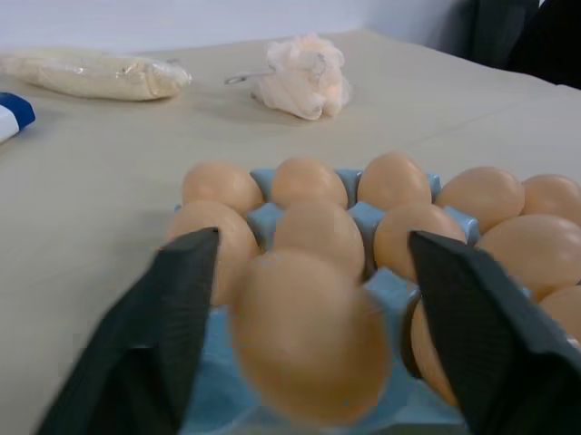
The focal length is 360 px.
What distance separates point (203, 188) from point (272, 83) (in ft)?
0.70

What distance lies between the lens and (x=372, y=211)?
0.18m

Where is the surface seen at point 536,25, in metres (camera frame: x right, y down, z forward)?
(0.619, -0.483, 0.880)

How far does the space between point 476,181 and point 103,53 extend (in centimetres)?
39.5

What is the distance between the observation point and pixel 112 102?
0.37 meters

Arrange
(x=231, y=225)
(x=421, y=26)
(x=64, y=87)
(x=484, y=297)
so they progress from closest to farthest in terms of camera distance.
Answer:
(x=484, y=297) → (x=231, y=225) → (x=64, y=87) → (x=421, y=26)

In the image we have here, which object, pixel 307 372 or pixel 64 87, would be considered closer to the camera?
pixel 307 372

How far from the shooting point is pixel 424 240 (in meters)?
0.09

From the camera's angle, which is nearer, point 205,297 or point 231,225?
point 205,297

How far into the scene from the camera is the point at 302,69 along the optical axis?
0.35m

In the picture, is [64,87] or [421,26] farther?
[421,26]

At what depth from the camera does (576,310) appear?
12.5 cm

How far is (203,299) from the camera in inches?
3.24

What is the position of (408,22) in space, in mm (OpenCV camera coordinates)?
(278, -453, 813)

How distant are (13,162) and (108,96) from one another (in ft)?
0.47

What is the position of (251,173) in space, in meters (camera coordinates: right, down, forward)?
(-0.021, -0.027, 0.210)

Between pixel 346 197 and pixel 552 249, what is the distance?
97 mm

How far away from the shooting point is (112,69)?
368 mm

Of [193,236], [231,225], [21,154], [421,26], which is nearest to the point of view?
[193,236]

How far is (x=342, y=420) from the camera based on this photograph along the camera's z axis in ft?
0.28

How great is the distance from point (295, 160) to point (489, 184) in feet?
0.34

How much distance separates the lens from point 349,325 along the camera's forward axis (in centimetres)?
9.1

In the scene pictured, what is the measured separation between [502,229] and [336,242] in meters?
0.08
